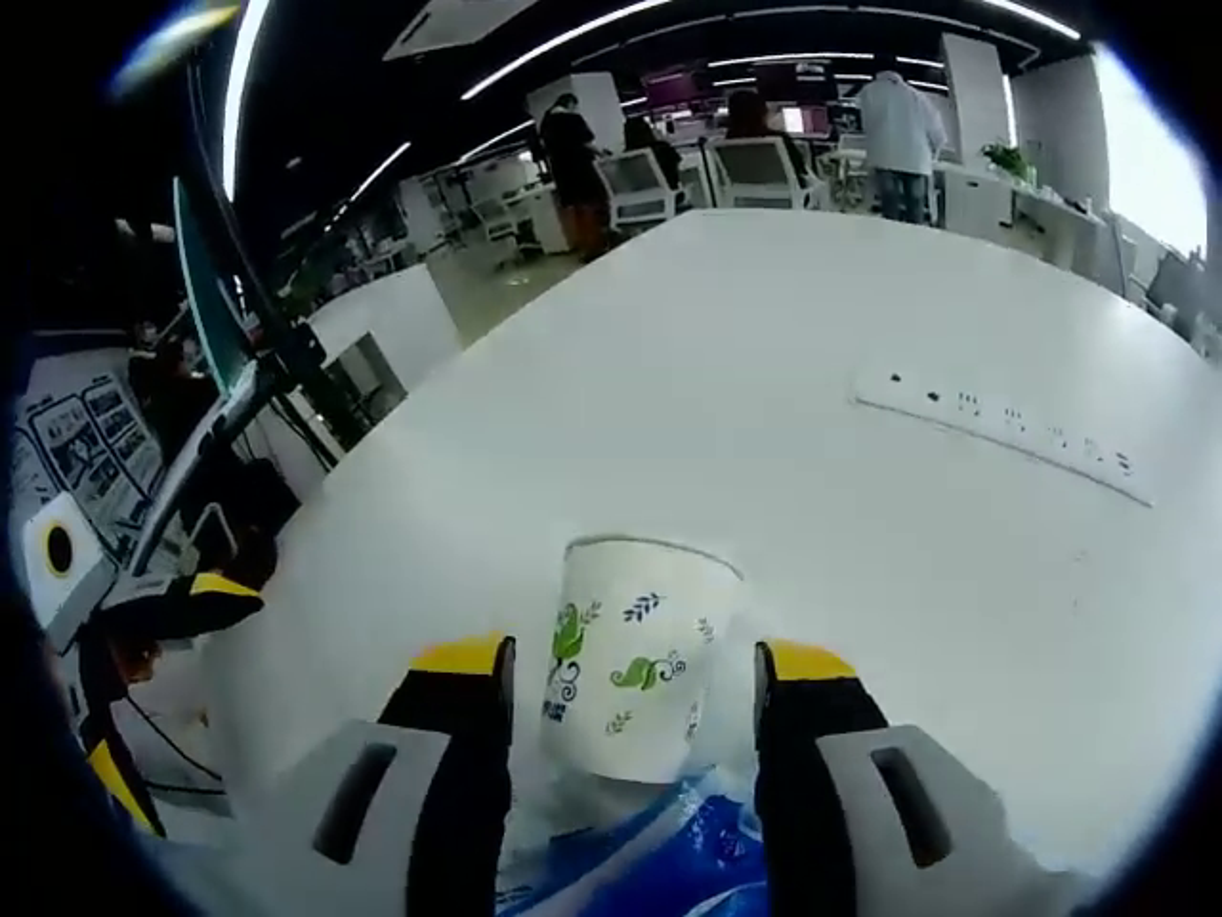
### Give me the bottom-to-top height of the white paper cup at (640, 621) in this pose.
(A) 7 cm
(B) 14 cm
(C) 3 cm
(A) 7 cm

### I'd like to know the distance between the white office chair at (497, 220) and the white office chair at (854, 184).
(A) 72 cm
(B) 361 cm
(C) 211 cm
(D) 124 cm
(B) 361 cm

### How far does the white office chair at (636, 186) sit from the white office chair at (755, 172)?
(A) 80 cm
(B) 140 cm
(A) 80 cm

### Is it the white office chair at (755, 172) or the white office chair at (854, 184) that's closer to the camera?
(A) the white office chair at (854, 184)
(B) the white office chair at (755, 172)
(B) the white office chair at (755, 172)

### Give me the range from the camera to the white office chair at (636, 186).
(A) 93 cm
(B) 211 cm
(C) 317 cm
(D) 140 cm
(B) 211 cm

